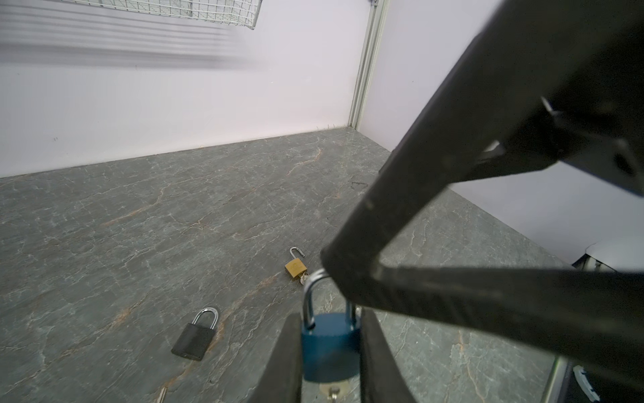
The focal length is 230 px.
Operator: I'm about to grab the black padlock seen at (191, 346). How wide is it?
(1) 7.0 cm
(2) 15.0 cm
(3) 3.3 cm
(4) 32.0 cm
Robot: 3
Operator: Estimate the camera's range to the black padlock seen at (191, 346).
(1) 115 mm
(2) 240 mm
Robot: 2
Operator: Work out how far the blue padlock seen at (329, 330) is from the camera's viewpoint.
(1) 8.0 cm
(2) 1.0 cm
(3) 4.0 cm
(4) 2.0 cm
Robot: 1
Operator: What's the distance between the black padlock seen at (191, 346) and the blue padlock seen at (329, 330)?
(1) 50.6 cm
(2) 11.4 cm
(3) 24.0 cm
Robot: 3
